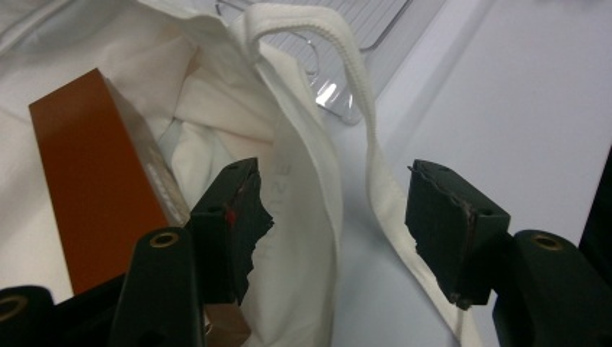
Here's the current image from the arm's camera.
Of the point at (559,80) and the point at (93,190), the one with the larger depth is the point at (559,80).
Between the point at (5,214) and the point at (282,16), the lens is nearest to the point at (282,16).
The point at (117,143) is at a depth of 17.0 cm.
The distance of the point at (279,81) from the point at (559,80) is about 24.1 cm.
